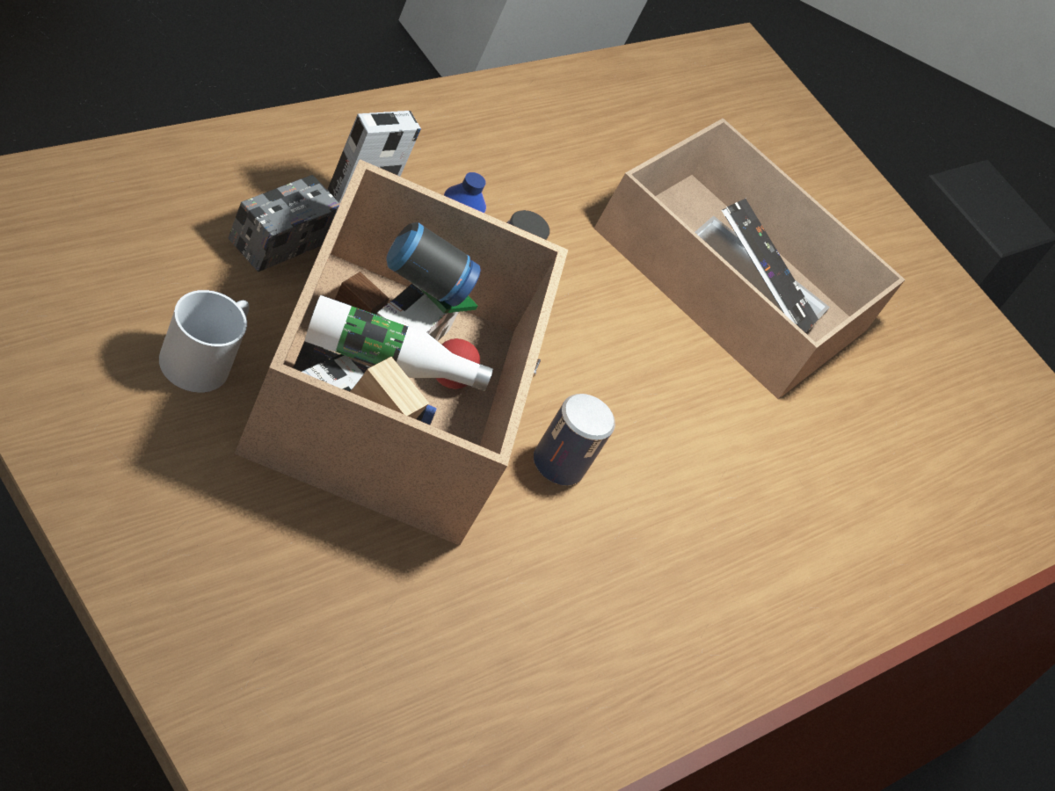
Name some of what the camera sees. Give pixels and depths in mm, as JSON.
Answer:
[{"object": "bottle", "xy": [388, 343], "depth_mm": 2185}, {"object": "can", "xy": [573, 439], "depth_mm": 2270}]

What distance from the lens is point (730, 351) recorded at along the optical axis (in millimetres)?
2619

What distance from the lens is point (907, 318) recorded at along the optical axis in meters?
2.829

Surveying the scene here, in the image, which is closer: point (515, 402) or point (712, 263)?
point (515, 402)

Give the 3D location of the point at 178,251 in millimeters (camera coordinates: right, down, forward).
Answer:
(-460, -190, 2353)

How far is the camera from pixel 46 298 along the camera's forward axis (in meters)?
2.223

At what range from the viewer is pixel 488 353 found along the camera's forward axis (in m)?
2.439

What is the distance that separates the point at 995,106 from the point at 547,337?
2486mm

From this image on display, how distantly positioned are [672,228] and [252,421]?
2.490 feet

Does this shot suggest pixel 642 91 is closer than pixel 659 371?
No

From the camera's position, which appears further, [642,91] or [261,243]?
[642,91]

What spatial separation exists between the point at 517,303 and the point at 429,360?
11.15 inches

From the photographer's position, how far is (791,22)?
4.489 m

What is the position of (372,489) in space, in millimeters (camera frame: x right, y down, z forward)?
(-189, 114, 2175)

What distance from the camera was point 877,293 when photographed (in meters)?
2.722

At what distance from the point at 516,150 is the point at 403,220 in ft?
1.350

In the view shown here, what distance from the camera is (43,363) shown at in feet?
7.085

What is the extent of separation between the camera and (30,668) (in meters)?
2.631
